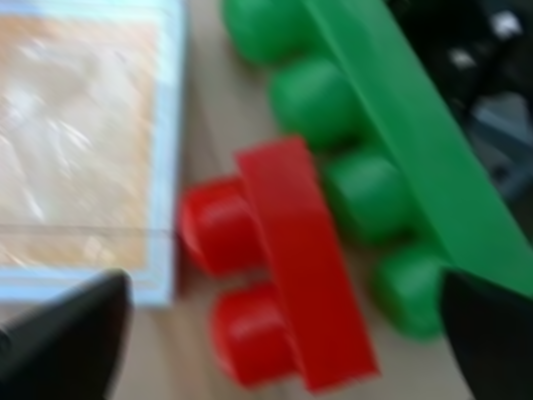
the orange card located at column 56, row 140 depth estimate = 12.8 cm
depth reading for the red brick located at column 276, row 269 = 11.6 cm
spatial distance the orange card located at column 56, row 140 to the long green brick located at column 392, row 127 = 9.3 cm
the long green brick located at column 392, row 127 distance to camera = 12.6 cm
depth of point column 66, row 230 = 12.4 cm
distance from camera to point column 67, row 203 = 12.5 cm
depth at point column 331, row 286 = 11.7 cm
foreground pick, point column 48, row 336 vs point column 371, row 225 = Point column 48, row 336
